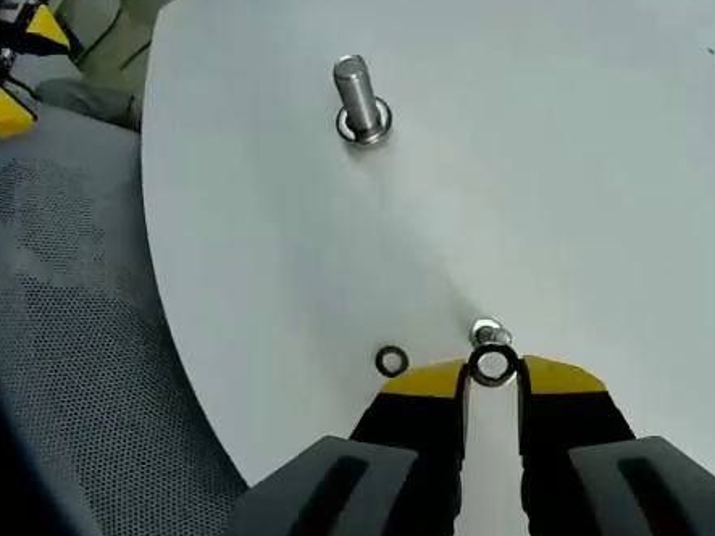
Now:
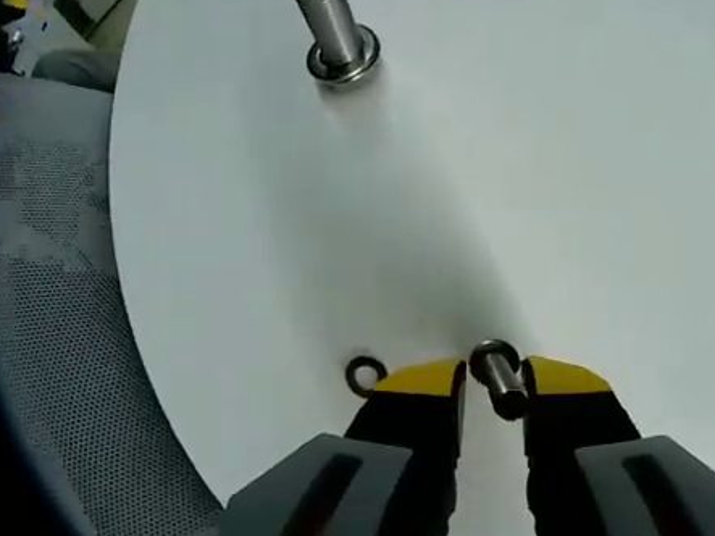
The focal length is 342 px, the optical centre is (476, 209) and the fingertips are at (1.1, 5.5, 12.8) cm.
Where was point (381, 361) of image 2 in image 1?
[404, 350]
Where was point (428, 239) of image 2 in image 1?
[436, 262]
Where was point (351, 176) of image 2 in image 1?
[374, 216]
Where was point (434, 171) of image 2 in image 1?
[438, 212]
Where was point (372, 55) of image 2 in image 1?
[386, 122]
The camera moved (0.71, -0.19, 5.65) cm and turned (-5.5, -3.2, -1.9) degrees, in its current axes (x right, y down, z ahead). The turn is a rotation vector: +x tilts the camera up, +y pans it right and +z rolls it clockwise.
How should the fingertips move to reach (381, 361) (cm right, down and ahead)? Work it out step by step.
In image 1: (404, 350)
Lens distortion: significant, but it mostly cancels in the depth
With the camera's turn undone = (404, 350) rotated by (5.5, 3.2, 1.9) degrees = (422, 310)
Shift in y = 310 - 361 = -51 px
Pixels from centre = 310 - 209 = 101 px
Depth = (focal length * move down - pixels from centre * move ahead) / shift = (342 * (-0.19) - 101 * 5.65) / (-51) = (-64.98 - 570.65) / (-51) = -635.63 / (-51) = 12.5 cm
Right of the camera ~ -3.9 cm
Down from the camera ~ 6.2 cm
From the fingertips = (right, down, depth) - fingertips = (-3.9, 6.2, 12.5) - (1.1, 5.5, 12.8) = (-5.0, 0.7, -0.3) cm
Would closing now pinch that exact spot? no
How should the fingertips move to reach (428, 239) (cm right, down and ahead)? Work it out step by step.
In image 1: (436, 262)
Lens distortion: small
With the camera's turn undone = (436, 262) rotated by (5.5, 3.2, 1.9) degrees = (454, 228)
Shift in x = 454 - 428 = 26 px
Pixels from centre = 454 - 476 = -22 px
Depth = (focal length * move right - pixels from centre * move ahead) / shift = (342 * 0.71 - (-22) * 5.65) / 26 = (242.82 - (-124.3)) / 26 = 367.12 / 26 = 14.1 cm
Right of the camera = (x - centre x) * depth / focal length = (428 - 476) * 14.1 / 342 = -2.0 cm
Down from the camera = (y - centre y) * depth / focal length = (239 - 209) * 14.1 / 342 = 1.2 cm
From the fingertips = (right, down, depth) - fingertips = (-2.0, 1.2, 14.1) - (1.1, 5.5, 12.8) = (-3.1, -4.3, 1.3) cm
Would closing now pinch that exact spot? no
